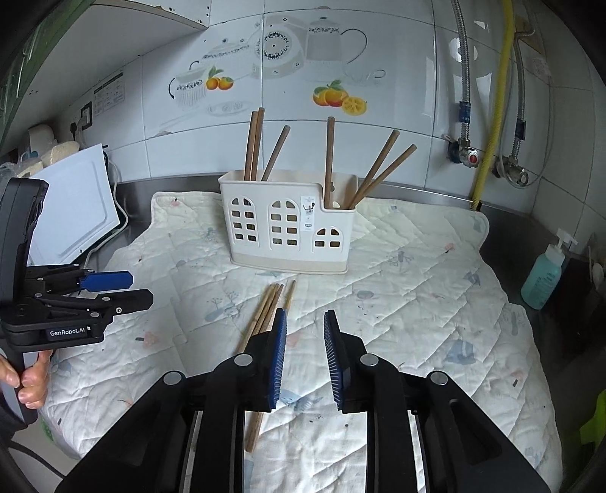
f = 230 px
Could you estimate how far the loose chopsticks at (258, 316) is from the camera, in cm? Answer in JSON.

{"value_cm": 27.8}

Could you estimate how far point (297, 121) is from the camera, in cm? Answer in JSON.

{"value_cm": 38.9}

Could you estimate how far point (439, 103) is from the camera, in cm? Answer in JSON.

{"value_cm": 30.9}

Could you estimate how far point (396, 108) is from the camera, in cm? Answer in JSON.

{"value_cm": 33.8}

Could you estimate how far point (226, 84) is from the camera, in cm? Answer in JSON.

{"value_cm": 35.7}

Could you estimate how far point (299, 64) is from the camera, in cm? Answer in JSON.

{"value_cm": 32.1}

